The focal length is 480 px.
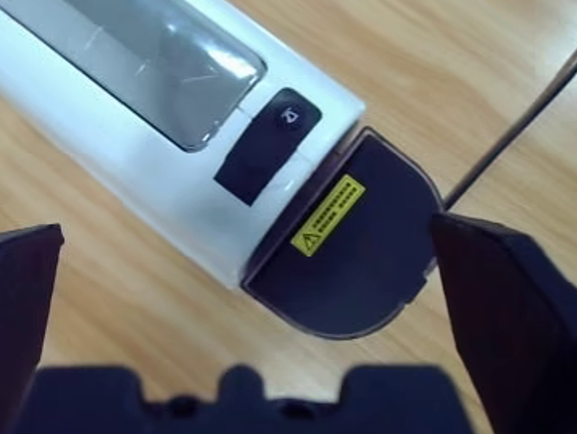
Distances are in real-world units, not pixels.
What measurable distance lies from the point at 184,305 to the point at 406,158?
0.742ft

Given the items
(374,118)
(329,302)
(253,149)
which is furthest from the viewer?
(374,118)

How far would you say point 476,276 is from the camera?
103 mm

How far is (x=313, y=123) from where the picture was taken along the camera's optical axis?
0.640ft

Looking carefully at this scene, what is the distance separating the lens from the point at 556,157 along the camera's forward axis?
439 millimetres

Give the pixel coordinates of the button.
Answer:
(284, 116)

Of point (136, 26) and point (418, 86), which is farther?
point (418, 86)

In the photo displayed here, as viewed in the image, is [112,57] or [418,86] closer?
[112,57]

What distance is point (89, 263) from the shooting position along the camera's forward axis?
15.38 inches

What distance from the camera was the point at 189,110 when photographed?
19.4 centimetres

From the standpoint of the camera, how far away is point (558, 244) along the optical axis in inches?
16.69

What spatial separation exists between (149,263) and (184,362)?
8.8cm

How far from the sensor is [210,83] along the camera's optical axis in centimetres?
19.5

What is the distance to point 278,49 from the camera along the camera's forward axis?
21.0cm

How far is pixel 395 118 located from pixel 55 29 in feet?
1.00

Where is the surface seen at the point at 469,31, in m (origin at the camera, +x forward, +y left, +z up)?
(0.457, -0.160, 0.164)

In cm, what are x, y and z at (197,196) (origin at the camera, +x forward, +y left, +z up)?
(19.7, 3.8, 0.9)
